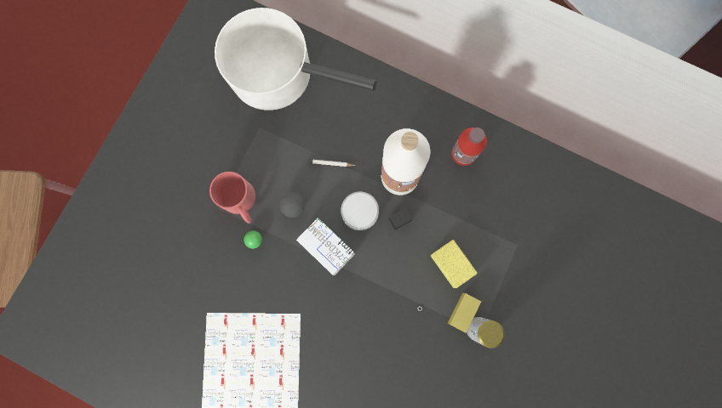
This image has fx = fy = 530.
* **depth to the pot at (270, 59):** 128 cm
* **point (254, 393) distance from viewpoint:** 117 cm
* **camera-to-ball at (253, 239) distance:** 118 cm
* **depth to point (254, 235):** 118 cm
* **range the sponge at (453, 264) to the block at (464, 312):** 10 cm
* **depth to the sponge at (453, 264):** 116 cm
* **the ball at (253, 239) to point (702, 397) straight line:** 103 cm
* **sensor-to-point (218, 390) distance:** 117 cm
